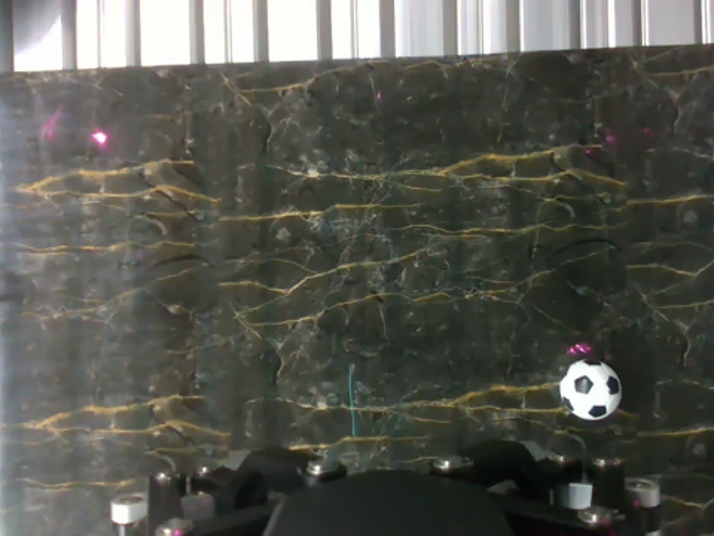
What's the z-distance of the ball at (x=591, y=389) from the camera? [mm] Depth: 389 mm.
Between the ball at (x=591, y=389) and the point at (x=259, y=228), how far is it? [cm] approx 22 cm
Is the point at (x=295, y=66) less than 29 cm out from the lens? no
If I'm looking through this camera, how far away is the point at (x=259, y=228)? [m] Estimated at 0.43 m.
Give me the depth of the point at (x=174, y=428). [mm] Approximately 433 mm.
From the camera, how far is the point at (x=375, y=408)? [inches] Roughly 17 in from the viewpoint.
